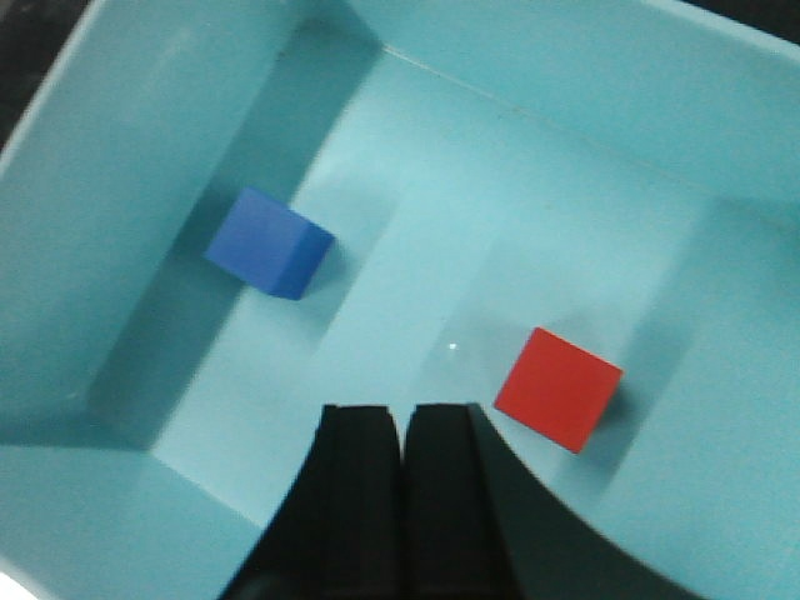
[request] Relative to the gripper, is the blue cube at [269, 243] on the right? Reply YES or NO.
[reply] NO.
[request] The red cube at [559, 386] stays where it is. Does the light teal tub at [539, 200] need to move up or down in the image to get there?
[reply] Down.
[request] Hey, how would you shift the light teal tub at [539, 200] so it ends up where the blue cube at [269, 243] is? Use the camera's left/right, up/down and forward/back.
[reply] 122 mm left, then 21 mm down, then 15 mm back.
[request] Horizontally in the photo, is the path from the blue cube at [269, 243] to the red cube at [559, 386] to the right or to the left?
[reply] Right.
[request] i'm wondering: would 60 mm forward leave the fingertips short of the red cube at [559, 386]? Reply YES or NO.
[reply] YES.
